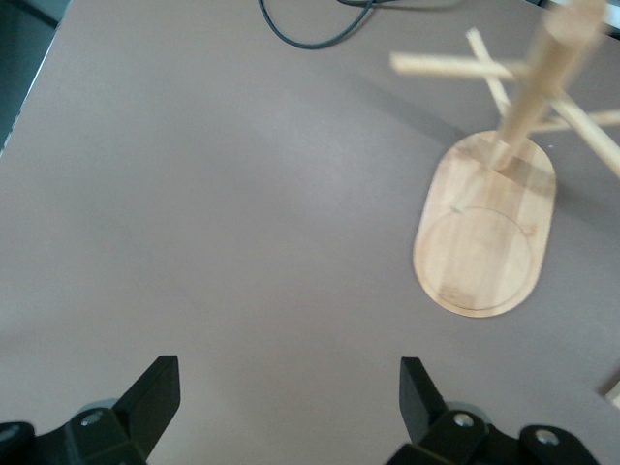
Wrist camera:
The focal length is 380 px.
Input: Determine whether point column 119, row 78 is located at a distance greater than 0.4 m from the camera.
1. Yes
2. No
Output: 1
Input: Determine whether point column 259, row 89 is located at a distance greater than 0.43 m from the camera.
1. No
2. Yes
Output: 2
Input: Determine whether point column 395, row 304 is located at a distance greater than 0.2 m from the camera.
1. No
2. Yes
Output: 2
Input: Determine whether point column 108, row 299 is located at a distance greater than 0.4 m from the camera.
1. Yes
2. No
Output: 1
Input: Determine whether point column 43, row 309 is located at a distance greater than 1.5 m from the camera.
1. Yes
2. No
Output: 2
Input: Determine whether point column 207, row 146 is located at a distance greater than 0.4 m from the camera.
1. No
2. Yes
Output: 2
